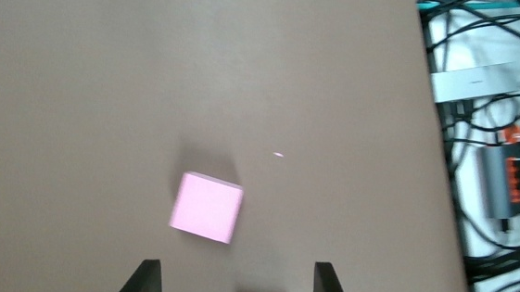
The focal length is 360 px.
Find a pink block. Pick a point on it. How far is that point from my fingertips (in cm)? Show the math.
Where the fingertips would meet: pixel (237, 288), depth ≈ 16.4 cm
Pink block: pixel (208, 201), depth ≈ 38.4 cm
Forward = object depth - fingertip depth = 38.4 - 16.4 = 22.0 cm
Right of the fingertips ≈ -4.5 cm
Down from the fingertips ≈ -1.0 cm
Total distance = √(forward² + right² + down²) = √(22.0² + (-4.5)² + (-1.0)²) = 22.5 cm
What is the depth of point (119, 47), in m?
0.44
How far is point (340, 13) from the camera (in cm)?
45.8
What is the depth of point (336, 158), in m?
0.46
